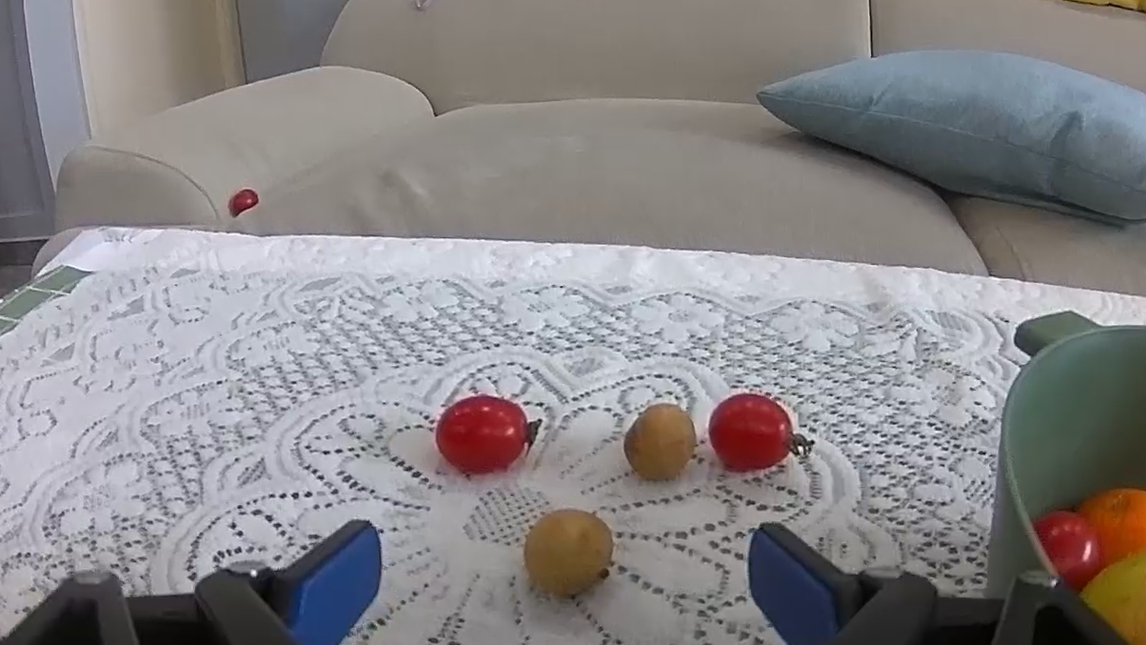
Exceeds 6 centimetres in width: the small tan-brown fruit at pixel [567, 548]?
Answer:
no
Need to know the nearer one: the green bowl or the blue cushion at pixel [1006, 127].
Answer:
the green bowl
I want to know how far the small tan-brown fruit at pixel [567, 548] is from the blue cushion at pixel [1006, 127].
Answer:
about 58.6 centimetres
